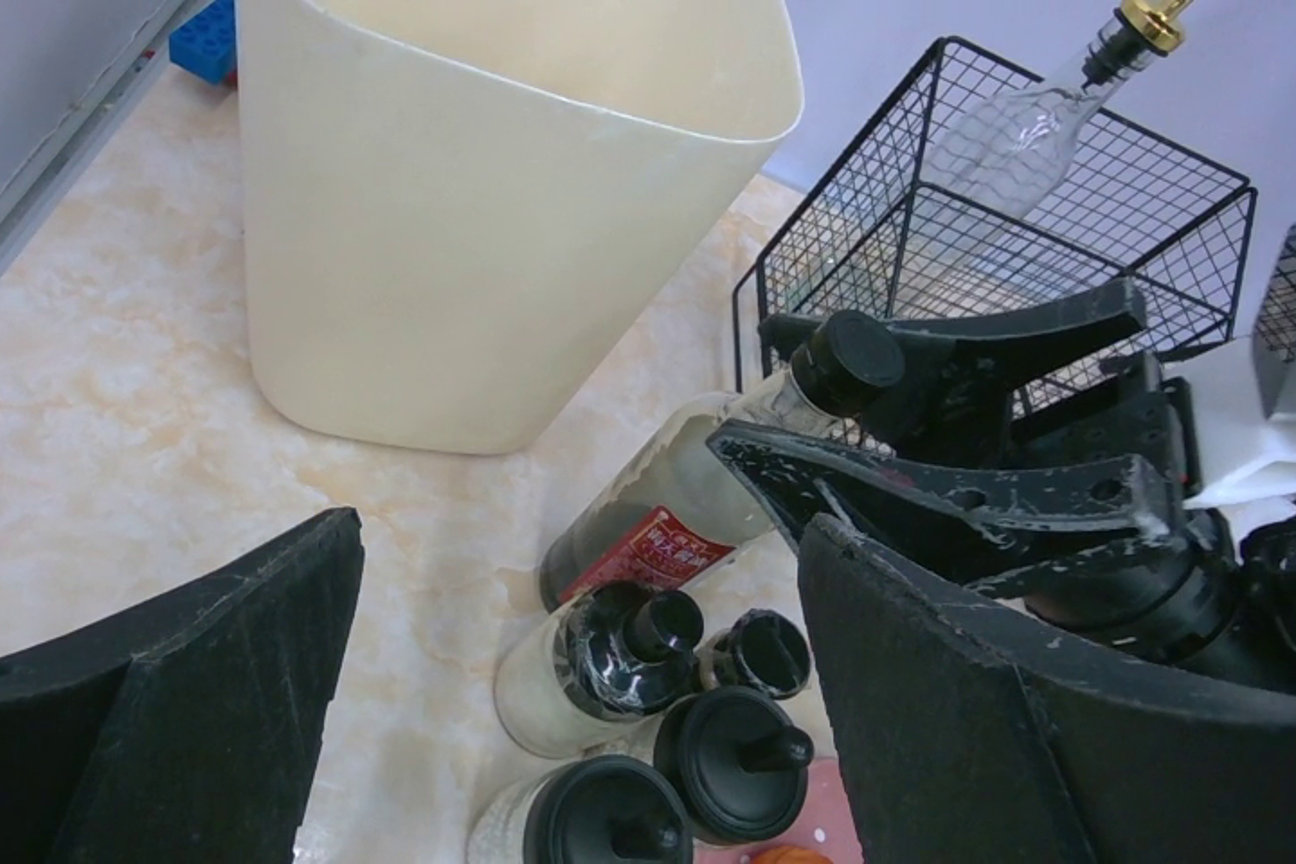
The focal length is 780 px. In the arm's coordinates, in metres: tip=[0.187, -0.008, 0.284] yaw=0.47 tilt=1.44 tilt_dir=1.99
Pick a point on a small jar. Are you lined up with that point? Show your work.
Small jar: pixel (594, 814)
Going straight down, the gripper lands at: (366, 763)
Offset right in the picture ≈ 0.071 m
Offset up in the picture ≈ -0.030 m
Picture right, in the arm's axes = (cos(yaw), sin(yaw)) = (cos(0.47), sin(0.47)) = (0.892, 0.453)
Picture up, in the arm's axes = (-sin(yaw), cos(yaw)) = (-0.453, 0.892)
Move = offset right × picture right + offset up × picture up = 0.071 × (0.892, 0.453) + (-0.030) × (-0.453, 0.892) = (0.077, 0.005) m
Goal = tip + move = (0.187, -0.008) + (0.077, 0.005) = (0.264, -0.003) m
Length of the move = √(0.077² + 0.005²) = 0.077 m
Lined up (within 0.02 m)? 0.077 ≥ 0.02, so no
